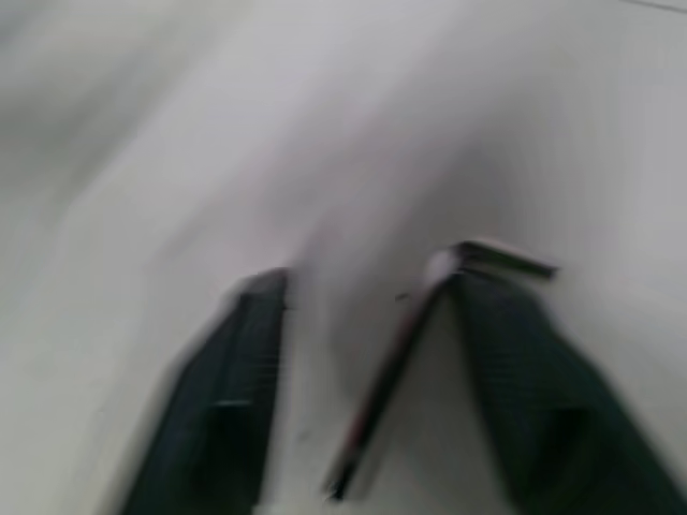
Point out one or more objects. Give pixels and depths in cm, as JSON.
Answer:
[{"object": "loose hex key", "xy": [385, 387], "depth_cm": 8.7}]

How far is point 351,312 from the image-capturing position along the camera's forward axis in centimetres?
9.9

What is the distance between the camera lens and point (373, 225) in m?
0.108

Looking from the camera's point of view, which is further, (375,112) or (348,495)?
(375,112)

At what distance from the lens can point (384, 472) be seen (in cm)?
7.8

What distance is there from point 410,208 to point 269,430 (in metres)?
0.063

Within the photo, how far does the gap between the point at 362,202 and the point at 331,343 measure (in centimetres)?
3.9

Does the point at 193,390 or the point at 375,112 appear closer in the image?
the point at 193,390

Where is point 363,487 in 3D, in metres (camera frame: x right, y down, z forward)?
(0.005, 0.043, 0.078)

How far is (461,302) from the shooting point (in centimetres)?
8.0

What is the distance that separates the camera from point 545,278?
0.294 feet

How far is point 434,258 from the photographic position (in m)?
0.098

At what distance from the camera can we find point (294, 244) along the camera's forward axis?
11.3cm

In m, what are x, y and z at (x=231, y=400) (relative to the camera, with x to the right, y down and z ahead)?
(-0.016, 0.021, 0.062)

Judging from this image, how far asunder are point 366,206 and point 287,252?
0.024m

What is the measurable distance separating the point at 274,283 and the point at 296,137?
5.6cm

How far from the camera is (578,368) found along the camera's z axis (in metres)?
0.065

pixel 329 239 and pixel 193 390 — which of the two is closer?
pixel 193 390
